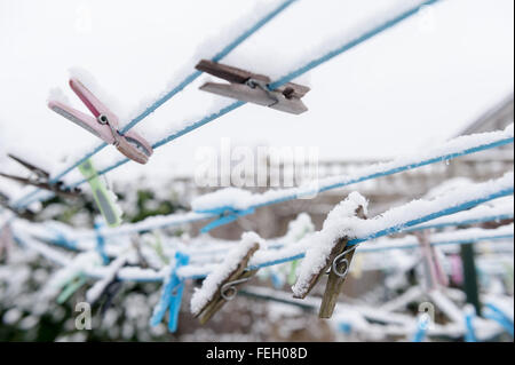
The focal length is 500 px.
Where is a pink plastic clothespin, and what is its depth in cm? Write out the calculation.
Location: (103, 124)
Edges: (50, 101), (149, 157)
Size in pixels = sqrt((149 - 50)**2 + (157 - 101)**2) = 114 px
Physical size ~ 6.7 cm
Depth = focal length * physical size / size in pixels = 500 * 6.7 / 114 = 29.4 cm
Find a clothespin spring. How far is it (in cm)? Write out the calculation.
Location: (341, 262)
Edges: (338, 275), (350, 246)
Size in pixels = sqrt((350 - 338)**2 + (275 - 246)**2) = 31 px
Physical size ~ 1.9 cm
Depth = focal length * physical size / size in pixels = 500 * 1.9 / 31 = 30.6 cm
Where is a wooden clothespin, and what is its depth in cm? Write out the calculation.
Location: (334, 271)
Edges: (318, 316), (362, 205)
Size in pixels = sqrt((362 - 318)**2 + (316 - 205)**2) = 119 px
Physical size ~ 7.1 cm
Depth = focal length * physical size / size in pixels = 500 * 7.1 / 119 = 29.8 cm
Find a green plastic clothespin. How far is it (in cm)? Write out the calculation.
Location: (101, 195)
Edges: (84, 161), (117, 224)
Size in pixels = sqrt((117 - 84)**2 + (224 - 161)**2) = 71 px
Physical size ~ 5.5 cm
Depth = focal length * physical size / size in pixels = 500 * 5.5 / 71 = 38.7 cm
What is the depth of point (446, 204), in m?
0.26
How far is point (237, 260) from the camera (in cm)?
35.5
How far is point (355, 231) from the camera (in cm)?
29.1
